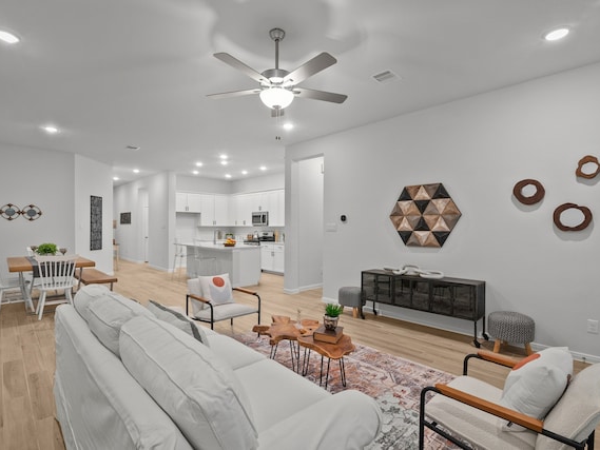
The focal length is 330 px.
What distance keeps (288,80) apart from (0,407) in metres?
3.20

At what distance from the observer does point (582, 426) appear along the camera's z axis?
4.00 ft

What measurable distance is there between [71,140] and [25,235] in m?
2.20

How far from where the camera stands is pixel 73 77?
11.0ft

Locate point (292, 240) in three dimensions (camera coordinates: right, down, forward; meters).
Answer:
(-0.14, 0.29, 6.10)

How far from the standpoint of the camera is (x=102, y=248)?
7.94m

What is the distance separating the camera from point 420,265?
14.4 ft

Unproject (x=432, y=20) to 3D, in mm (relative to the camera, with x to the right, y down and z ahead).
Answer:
(1004, -1549, 2506)

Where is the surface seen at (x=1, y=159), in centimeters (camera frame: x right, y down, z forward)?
(-563, -123, 603)

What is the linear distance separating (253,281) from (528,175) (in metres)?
5.23

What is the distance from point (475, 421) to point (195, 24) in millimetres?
3130

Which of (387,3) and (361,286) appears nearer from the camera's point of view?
(387,3)

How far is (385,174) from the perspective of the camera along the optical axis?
4.75m

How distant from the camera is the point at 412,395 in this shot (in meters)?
2.55

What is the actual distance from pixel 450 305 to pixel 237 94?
3198 mm

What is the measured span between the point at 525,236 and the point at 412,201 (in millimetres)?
1322

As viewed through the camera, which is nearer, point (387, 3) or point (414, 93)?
point (387, 3)

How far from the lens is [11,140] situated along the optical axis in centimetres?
584

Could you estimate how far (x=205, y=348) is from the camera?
1222 mm

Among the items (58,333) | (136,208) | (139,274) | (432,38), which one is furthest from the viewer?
(136,208)

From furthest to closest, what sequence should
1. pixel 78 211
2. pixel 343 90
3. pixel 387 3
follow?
pixel 78 211 > pixel 343 90 > pixel 387 3

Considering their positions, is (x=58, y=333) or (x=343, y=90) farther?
(x=343, y=90)

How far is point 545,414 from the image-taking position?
143cm
